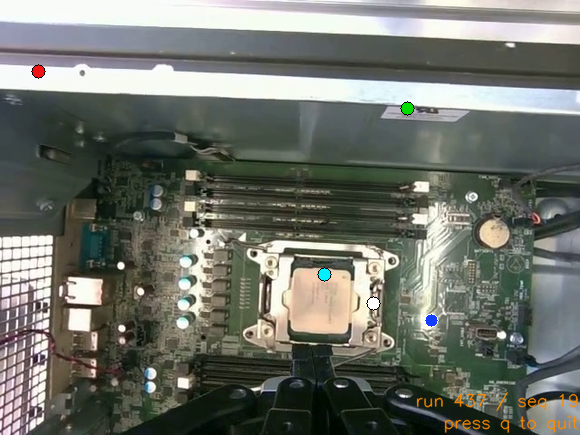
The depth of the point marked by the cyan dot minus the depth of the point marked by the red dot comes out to 138 millimetres.
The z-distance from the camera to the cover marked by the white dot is 239 millimetres.
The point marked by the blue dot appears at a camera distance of 244 millimetres.
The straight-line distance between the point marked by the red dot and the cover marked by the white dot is 212 millimetres.
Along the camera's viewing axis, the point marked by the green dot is 132 millimetres out.
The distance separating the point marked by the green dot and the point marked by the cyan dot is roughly 132 millimetres.
